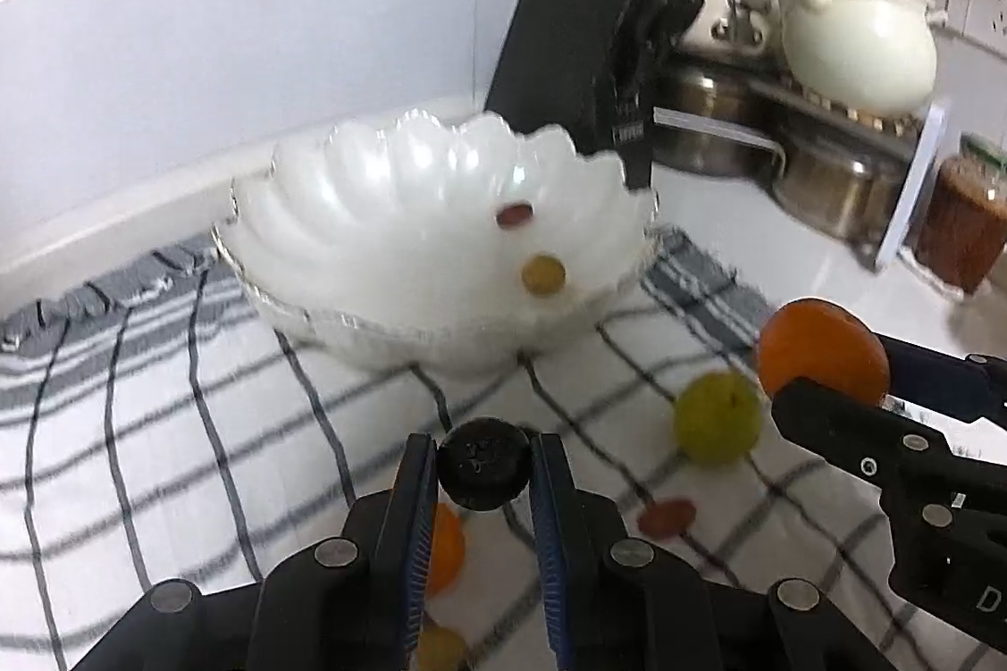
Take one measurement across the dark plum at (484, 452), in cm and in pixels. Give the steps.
Physical span ~ 2.2 cm
Endpoints: (484, 417), (484, 512)
Apparent span = 512 - 417 = 95 px
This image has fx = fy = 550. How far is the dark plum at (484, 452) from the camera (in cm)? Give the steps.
Distance = focal length * physical span / apparent span = 550 * 2.2 / 95 = 12.7 cm
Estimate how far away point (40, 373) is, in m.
0.290
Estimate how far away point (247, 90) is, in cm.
40.0
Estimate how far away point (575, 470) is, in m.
0.262
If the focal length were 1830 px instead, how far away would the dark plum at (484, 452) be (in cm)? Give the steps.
Distance = focal length * physical span / apparent span = 1830 * 2.2 / 95 = 42.4 cm
